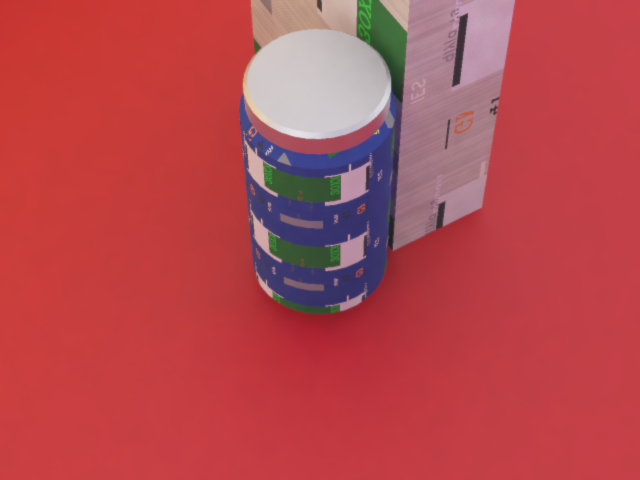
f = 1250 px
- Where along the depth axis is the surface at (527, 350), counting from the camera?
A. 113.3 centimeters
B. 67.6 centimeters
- B. 67.6 centimeters
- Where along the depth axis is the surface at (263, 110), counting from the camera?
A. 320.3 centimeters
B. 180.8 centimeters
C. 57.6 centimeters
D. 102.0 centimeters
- C. 57.6 centimeters
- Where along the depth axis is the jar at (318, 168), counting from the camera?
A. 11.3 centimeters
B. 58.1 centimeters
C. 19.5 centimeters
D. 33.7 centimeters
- B. 58.1 centimeters
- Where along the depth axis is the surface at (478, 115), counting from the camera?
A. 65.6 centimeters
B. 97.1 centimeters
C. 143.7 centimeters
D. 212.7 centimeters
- A. 65.6 centimeters
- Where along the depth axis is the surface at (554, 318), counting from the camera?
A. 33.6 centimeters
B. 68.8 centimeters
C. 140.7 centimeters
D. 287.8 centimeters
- B. 68.8 centimeters
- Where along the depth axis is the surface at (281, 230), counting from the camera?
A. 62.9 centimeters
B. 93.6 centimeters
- A. 62.9 centimeters
